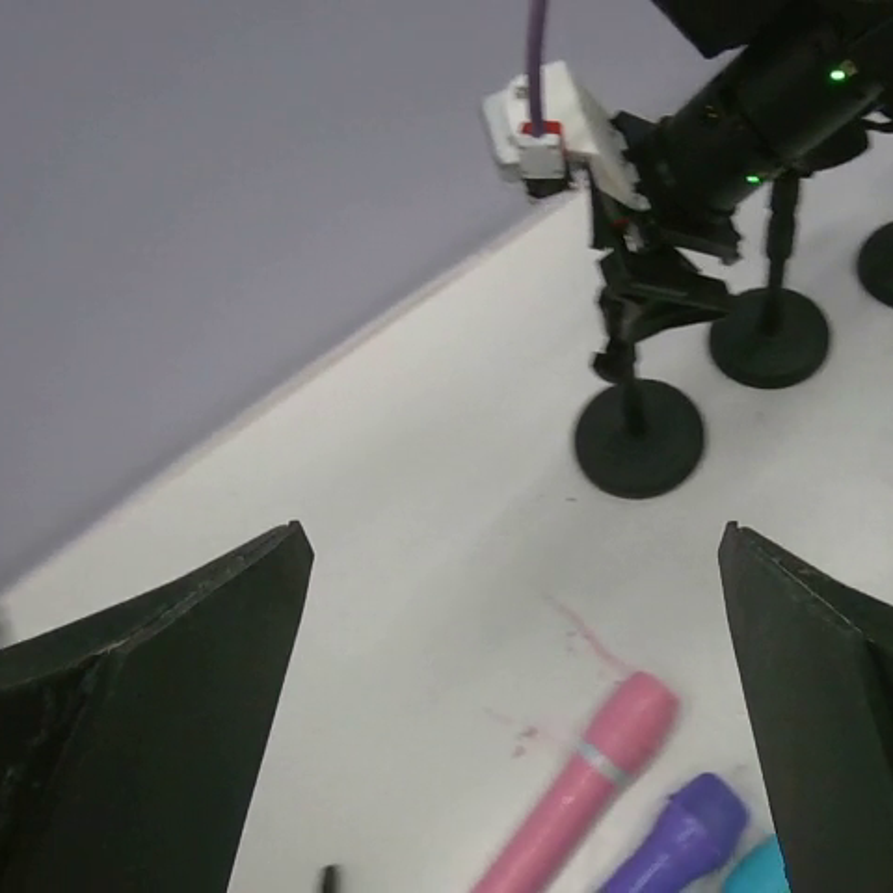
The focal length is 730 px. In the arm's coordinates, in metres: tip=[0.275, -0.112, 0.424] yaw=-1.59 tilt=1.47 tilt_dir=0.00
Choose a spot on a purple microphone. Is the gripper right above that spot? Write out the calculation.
Purple microphone: at (698, 828)
Spot straight below the gripper: (649, 820)
Offset right in the image ≈ 0.032 m
Offset up in the image ≈ -0.010 m
Image right, in the arm's axes = (cos(yaw), sin(yaw)) = (cos(-1.59), sin(-1.59)) = (-0.019, -1.000)
Image up, in the arm's axes = (-sin(yaw), cos(yaw)) = (1.000, -0.019)
Move = offset right × image right + offset up × image up = 0.032 × (-0.019, -1.000) + (-0.010) × (1.000, -0.019) = (-0.011, -0.032) m
New position = tip + move = (0.275, -0.112) + (-0.011, -0.032) = (0.264, -0.144) m
Length of the move = √((-0.011)² + (-0.032)²) = 0.034 m
Lined up (within 0.02 m)? 0.034 ≥ 0.02, so no
